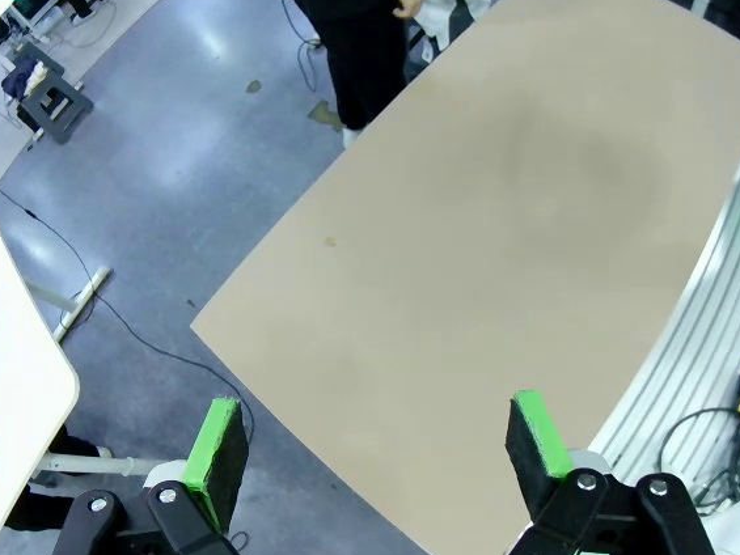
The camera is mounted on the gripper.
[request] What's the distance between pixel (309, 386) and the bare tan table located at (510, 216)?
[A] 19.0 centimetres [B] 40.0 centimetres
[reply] [B]
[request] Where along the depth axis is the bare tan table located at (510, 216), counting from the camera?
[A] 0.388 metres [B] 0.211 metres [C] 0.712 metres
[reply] [C]
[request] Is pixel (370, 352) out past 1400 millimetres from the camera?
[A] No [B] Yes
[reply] [A]
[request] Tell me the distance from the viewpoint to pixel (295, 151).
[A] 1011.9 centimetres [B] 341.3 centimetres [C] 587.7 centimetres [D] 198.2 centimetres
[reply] [D]
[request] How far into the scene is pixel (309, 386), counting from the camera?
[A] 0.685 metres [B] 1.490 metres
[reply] [A]
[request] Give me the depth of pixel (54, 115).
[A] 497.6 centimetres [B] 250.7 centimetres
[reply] [B]
